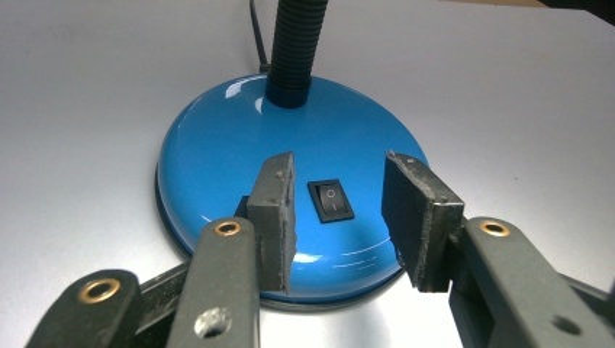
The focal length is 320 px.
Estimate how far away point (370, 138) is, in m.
0.17
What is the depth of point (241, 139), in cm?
15.0
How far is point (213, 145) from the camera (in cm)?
14.5
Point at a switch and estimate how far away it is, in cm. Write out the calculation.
Location: (329, 199)
Endpoints: (322, 181), (338, 219)
Size in the image = √((338 − 322)² + (219 − 181)²) = 41 px
Physical size ≈ 1.8 cm
Depth = focal length × physical size ÷ size in the image = 320 × 1.8 ÷ 41 = 14.0 cm
